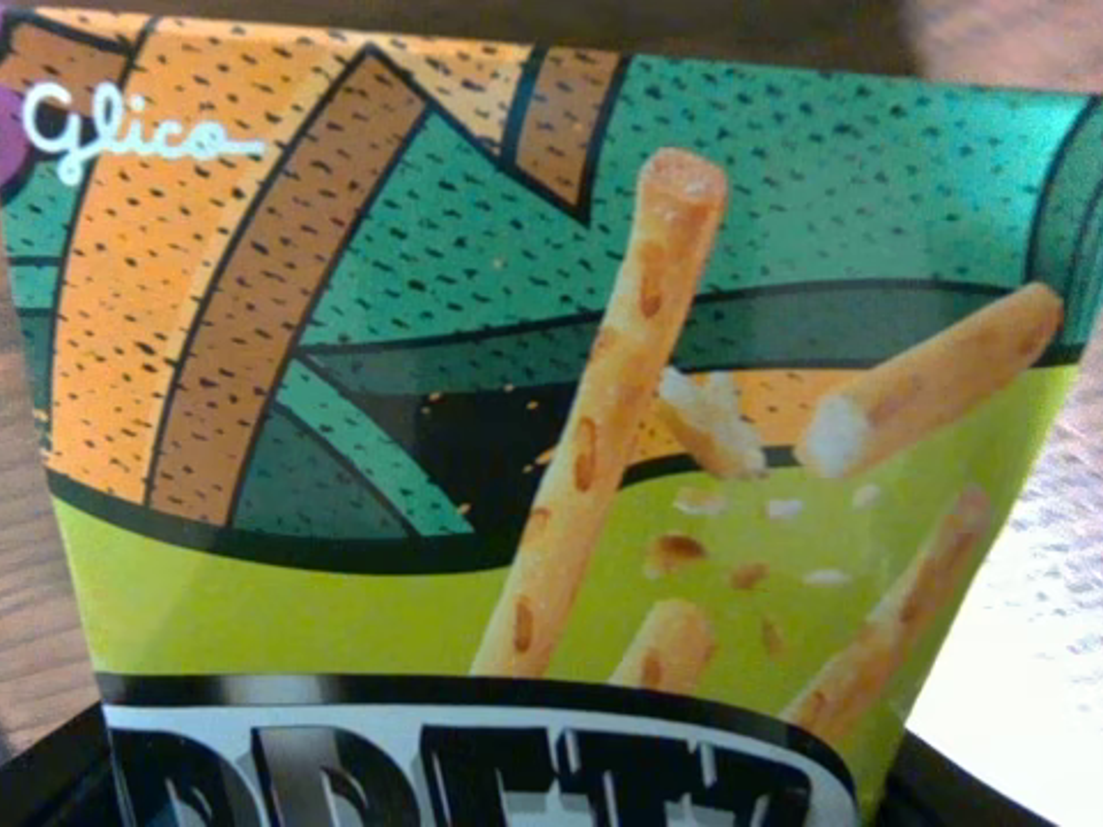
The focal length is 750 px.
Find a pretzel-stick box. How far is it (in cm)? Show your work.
Position in the image: (554, 343)
Opposite edges: (38, 412), (1022, 483)
Span in the image = √((1022 - 38)² + (483 - 412)²) = 987 px
True span ≈ 7.7 cm
Depth = focal length × true span / span in the image = 750 × 7.7 / 987 = 5.9 cm
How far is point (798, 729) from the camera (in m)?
0.061
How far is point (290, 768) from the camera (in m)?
0.062
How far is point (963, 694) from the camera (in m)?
0.096
